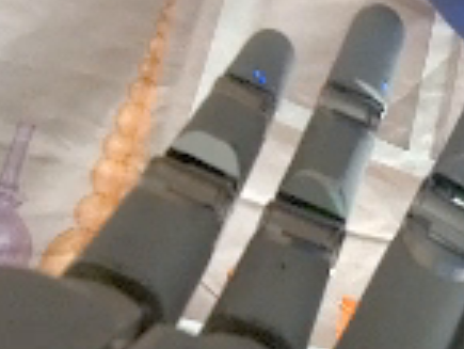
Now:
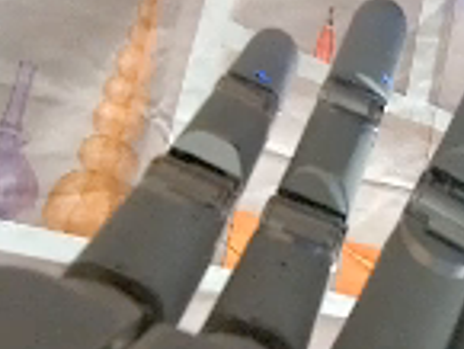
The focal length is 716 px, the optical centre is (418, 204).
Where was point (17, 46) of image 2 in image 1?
[16, 106]
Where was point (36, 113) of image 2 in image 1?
[33, 172]
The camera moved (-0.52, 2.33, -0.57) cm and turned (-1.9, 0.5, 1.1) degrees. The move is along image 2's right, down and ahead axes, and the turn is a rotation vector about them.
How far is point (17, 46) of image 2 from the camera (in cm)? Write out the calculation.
In image 1: (16, 106)
Lens distortion: small, but non-square pixels can throw off triangulation
Depth ~ 43.1 cm
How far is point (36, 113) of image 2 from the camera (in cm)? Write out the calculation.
In image 1: (33, 172)
Lens distortion: small, but non-square pixels can throw off triangulation
Depth ~ 43.5 cm
